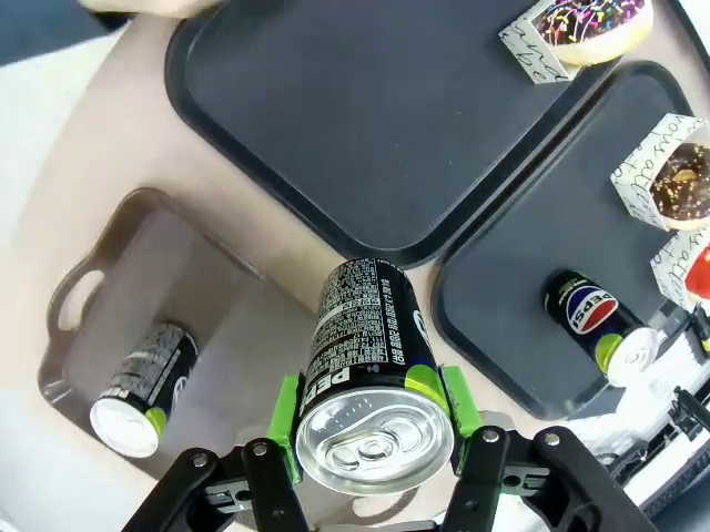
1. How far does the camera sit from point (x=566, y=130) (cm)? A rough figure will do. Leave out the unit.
29
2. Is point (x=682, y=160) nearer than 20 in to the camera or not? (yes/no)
Yes.
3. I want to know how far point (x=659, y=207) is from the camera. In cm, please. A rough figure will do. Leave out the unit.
26
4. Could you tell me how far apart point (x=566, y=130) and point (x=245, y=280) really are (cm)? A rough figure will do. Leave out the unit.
29
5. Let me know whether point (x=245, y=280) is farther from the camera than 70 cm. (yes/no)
No.
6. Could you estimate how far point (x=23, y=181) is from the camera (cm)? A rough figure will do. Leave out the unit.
27
